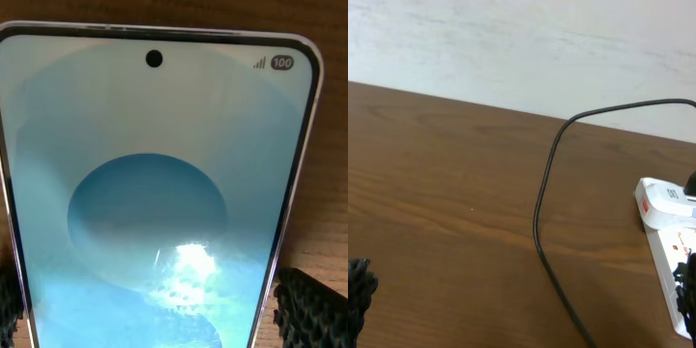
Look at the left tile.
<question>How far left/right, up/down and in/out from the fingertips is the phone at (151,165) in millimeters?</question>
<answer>right: 0, up: 41 and back: 3</answer>
